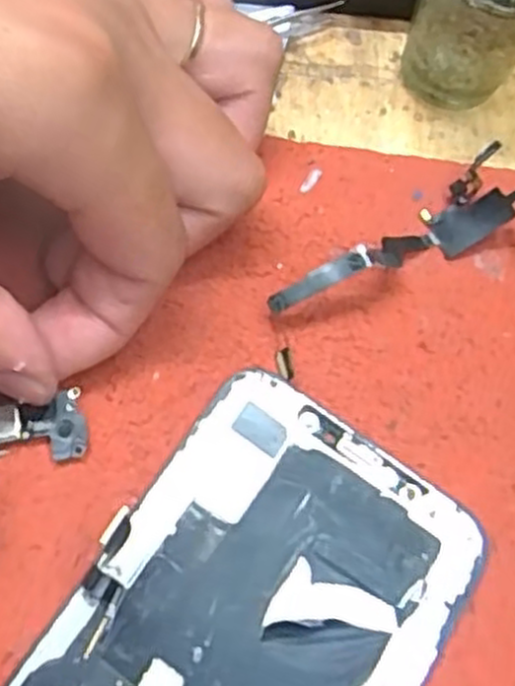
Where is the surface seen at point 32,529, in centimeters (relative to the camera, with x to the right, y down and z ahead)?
(-4.9, 4.0, 17.8)

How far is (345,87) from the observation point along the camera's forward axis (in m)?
0.221

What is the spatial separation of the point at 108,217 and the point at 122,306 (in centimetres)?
2.8

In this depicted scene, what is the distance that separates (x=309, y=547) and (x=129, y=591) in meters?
0.039

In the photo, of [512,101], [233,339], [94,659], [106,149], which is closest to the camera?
[106,149]

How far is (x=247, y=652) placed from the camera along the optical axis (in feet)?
0.563

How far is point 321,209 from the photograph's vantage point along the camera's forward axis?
8.00 inches

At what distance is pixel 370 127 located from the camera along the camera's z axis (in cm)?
21.8

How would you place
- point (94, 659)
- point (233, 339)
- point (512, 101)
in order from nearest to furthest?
point (94, 659) → point (233, 339) → point (512, 101)

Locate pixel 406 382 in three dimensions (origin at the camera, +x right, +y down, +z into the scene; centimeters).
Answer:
(3.6, 0.9, 19.3)

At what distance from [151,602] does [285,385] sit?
0.054 m

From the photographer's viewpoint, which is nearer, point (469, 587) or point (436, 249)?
point (469, 587)

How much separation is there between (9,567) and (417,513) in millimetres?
89

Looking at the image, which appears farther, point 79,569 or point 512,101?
point 512,101

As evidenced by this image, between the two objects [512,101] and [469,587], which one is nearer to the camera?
[469,587]

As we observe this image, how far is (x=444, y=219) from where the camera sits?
201 mm

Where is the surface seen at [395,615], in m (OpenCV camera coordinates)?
(0.028, 0.056, 0.176)

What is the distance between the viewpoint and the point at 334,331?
19.5cm

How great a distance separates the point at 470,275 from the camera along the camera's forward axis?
20.1 centimetres

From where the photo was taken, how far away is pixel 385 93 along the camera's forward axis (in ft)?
0.723

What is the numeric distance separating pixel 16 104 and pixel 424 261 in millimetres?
113

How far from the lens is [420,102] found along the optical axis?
0.721 feet
